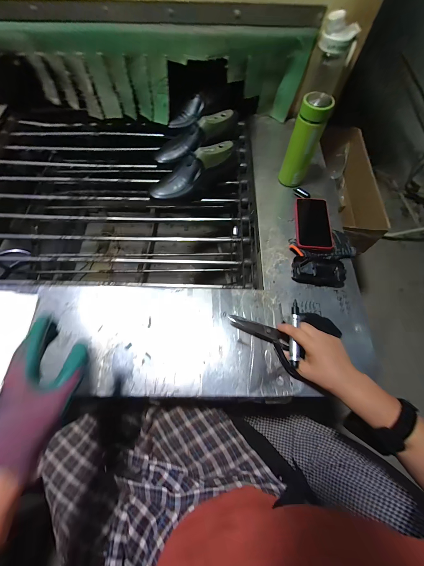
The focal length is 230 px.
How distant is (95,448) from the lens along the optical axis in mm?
506

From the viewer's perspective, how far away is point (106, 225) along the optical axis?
4.320 ft

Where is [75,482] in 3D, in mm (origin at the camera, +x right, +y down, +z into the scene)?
(-270, 396, 466)

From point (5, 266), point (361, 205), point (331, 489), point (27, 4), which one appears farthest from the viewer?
point (5, 266)

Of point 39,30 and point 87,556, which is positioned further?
point 39,30

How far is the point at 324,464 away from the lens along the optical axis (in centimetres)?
51.5

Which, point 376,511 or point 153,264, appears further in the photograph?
point 153,264

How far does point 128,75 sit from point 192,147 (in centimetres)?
25.5

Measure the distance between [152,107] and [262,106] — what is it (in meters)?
0.333

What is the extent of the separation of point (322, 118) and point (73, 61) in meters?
0.665

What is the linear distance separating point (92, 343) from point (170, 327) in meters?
0.149

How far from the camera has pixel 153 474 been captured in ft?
1.566

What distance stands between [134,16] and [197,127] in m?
0.263

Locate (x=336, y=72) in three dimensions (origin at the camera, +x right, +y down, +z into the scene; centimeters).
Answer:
(30.0, -50.6, 56.4)

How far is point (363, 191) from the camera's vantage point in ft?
2.643

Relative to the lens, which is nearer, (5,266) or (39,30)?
(39,30)

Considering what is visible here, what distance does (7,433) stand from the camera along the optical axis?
248mm

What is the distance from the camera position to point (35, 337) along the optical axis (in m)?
0.297

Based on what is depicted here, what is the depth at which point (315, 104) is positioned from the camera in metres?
0.465

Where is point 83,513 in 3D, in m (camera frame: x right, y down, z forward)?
(-0.239, 0.428, 0.435)

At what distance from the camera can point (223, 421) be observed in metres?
0.510

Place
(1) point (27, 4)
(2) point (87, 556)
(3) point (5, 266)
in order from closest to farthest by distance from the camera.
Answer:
(2) point (87, 556)
(1) point (27, 4)
(3) point (5, 266)

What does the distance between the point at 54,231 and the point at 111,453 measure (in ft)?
3.681
